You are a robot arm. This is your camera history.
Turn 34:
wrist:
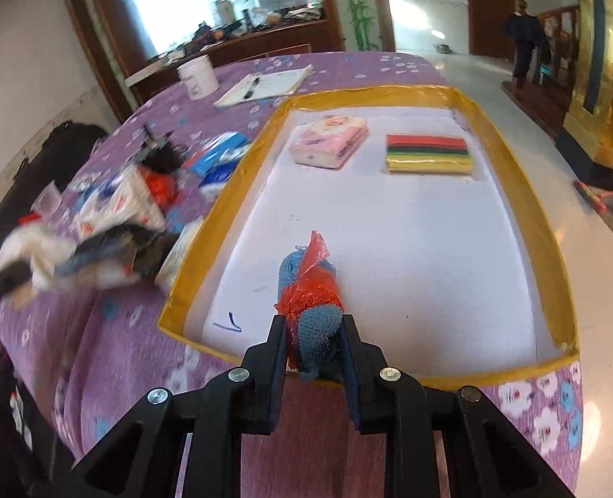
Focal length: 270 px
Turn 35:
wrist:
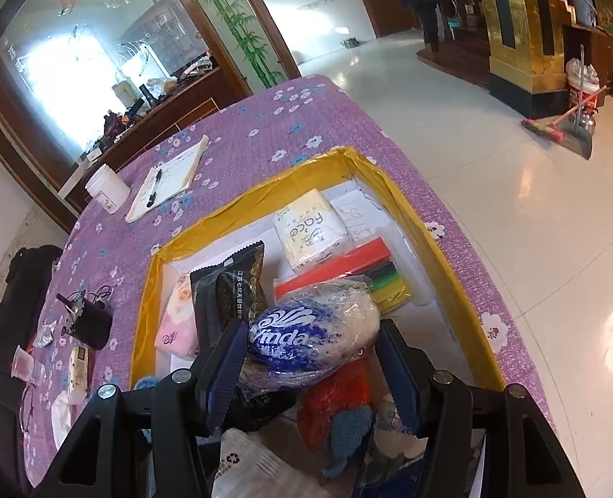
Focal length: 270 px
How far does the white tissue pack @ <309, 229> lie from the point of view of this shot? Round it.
Approx. 20 centimeters.
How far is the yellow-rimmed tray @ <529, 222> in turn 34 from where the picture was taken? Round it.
Approx. 14 centimeters.
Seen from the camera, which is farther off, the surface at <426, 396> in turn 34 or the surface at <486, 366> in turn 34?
The surface at <486, 366> in turn 34.
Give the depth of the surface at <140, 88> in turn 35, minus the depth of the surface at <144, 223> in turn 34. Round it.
74 centimeters.
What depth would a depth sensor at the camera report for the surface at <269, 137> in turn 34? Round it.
Approx. 28 centimeters.
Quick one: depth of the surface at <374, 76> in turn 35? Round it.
Approx. 230 centimeters.
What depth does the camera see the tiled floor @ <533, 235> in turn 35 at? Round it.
Approx. 83 centimeters.
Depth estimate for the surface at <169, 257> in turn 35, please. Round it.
Approx. 26 centimeters.
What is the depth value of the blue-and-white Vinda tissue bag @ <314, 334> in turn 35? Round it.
Approx. 11 centimeters.
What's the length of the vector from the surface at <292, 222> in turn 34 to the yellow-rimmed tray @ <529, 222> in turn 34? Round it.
Approx. 19 centimeters.
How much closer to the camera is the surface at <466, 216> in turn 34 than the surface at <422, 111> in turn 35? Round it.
144 centimeters.
